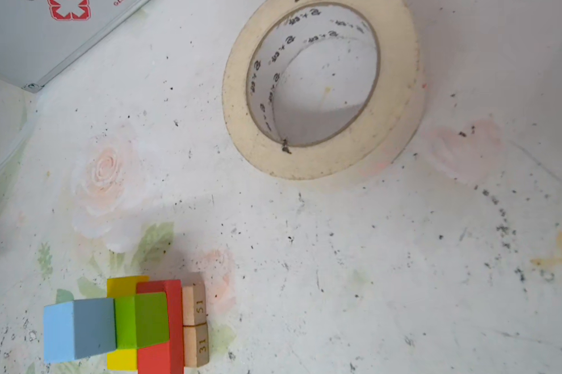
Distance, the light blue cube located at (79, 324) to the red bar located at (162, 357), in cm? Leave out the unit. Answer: 6.3
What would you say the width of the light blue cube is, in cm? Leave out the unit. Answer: 4.0
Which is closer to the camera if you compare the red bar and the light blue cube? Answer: light blue cube
